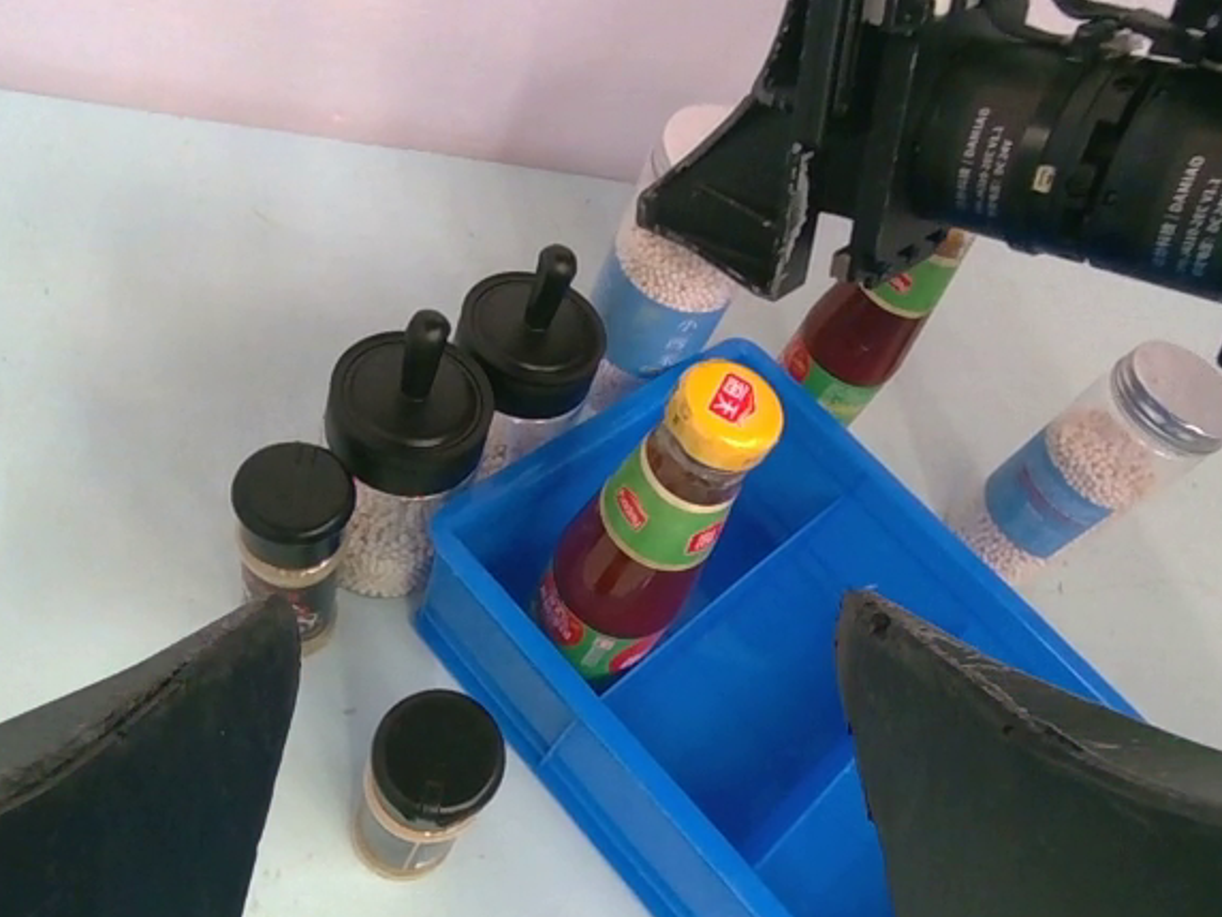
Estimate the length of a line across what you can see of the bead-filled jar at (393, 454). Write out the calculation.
True size ≈ 5.2 cm
Opposite edges: (336, 454), (479, 454)
Apparent size = 479 - 336 = 143 px
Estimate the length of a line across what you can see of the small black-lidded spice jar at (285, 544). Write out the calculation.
True size ≈ 3.4 cm
Opposite edges: (240, 537), (339, 554)
Apparent size = √((339 - 240)² + (554 - 537)²) = 100 px
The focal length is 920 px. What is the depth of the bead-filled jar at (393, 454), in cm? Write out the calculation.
Depth = focal length × true size / apparent size = 920 × 5.2 / 143 = 33.5 cm
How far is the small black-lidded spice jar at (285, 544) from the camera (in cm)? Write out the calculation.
Depth = focal length × true size / apparent size = 920 × 3.4 / 100 = 31.3 cm
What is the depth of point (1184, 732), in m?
0.504
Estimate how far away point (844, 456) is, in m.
0.426
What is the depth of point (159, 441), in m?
0.425
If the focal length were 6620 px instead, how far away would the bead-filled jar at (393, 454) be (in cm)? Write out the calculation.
Depth = focal length × true size / apparent size = 6620 × 5.2 / 143 = 240.7 cm
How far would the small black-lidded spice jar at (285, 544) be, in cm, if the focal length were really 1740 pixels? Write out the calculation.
Depth = focal length × true size / apparent size = 1740 × 3.4 / 100 = 59.2 cm
